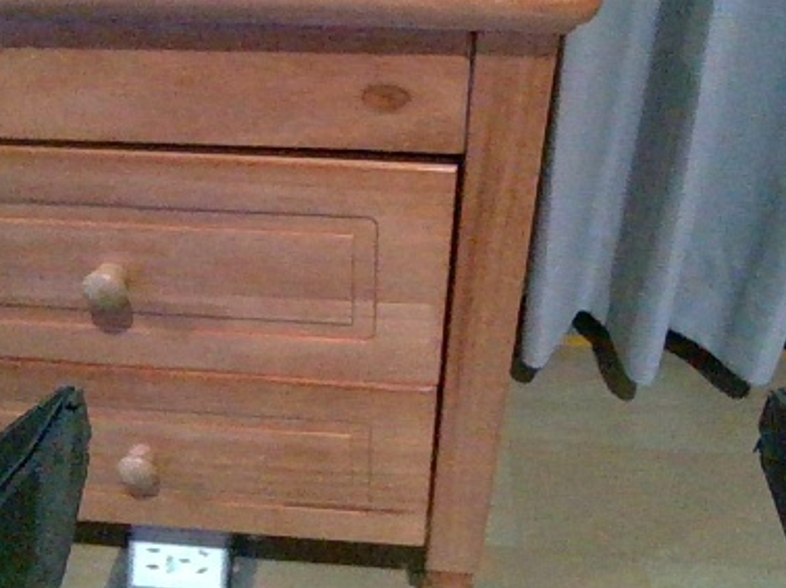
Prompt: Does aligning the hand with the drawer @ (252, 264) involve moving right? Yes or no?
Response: No.

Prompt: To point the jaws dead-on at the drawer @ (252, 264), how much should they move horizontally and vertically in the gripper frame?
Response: Left 6.3 cm and down 17.1 cm.

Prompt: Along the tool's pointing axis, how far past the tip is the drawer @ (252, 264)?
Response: 30.7 cm.

